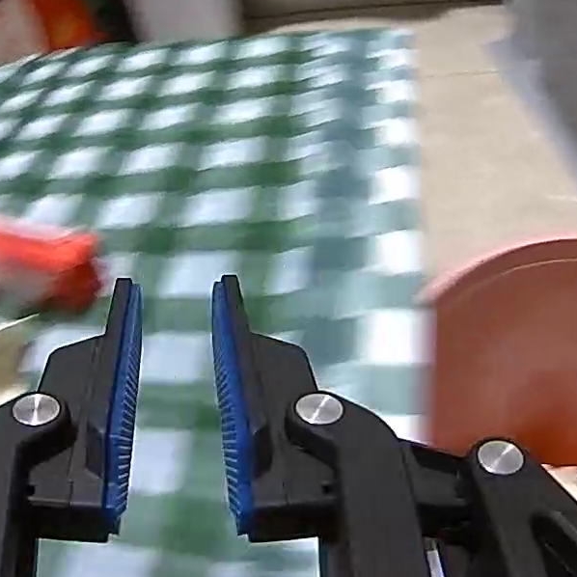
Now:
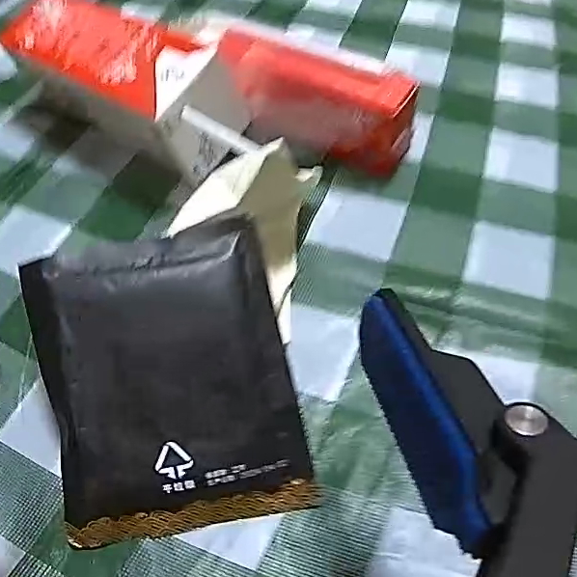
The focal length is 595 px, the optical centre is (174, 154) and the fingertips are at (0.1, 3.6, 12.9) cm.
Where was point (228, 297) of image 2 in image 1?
out of view
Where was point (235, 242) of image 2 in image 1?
out of view
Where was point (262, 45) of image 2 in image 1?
out of view
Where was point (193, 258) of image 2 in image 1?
out of view
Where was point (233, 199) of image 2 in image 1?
out of view
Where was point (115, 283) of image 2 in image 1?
out of view
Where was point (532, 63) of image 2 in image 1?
[233, 183]
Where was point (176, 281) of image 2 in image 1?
out of view
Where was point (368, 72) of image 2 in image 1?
[58, 239]
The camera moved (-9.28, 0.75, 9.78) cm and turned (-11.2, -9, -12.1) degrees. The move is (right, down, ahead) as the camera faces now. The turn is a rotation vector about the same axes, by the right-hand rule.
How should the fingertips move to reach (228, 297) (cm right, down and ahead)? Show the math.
In image 1: out of view, so can't triangulate
Estimated depth ≈ 16.0 cm
Right of the camera = (x - centre x) · depth / focal length = (228 - 174) · 16.0 / 595 = 1.5 cm
Down from the camera = (y - centre y) · depth / focal length = (297 - 154) · 16.0 / 595 = 3.8 cm
Offset = (right, down, depth) - fingertips = (1.5, 3.8, 16.0) - (0.1, 3.6, 12.9) = (1.4, 0.2, 3.1) cm
Would the fingertips close on that exact spot? no
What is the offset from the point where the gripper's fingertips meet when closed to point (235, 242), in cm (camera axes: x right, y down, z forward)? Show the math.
In image 1: out of view, so can't triangulate
Estimated depth ≈ 16.7 cm
Right of the camera = (x - centre x) · depth / focal length = (235 - 174) · 16.7 / 595 = 1.7 cm
Down from the camera = (y - centre y) · depth / focal length = (242 - 154) · 16.7 / 595 = 2.5 cm
Offset = (right, down, depth) - fingertips = (1.7, 2.5, 16.7) - (0.1, 3.6, 12.9) = (1.6, -1.1, 3.8) cm
Would the fingertips close on that exact spot? no
